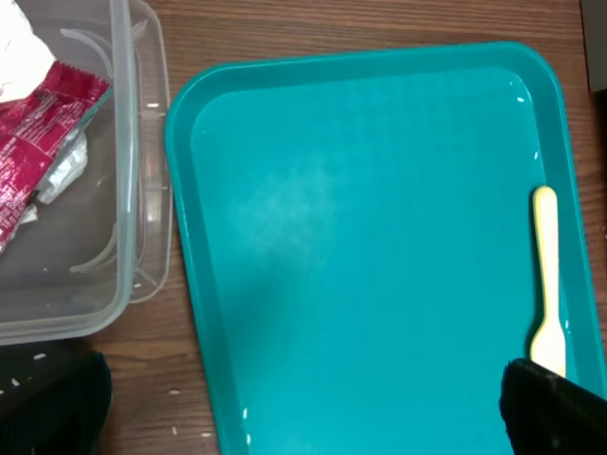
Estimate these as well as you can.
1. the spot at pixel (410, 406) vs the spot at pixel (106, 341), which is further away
the spot at pixel (410, 406)
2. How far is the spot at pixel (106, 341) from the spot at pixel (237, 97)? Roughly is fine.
approx. 176 mm
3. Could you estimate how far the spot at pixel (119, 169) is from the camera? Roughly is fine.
approx. 161 mm
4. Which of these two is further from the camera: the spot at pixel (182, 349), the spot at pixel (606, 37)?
the spot at pixel (606, 37)
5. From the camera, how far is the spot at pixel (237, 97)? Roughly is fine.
approx. 274 mm
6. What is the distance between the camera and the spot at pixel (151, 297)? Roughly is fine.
approx. 261 mm
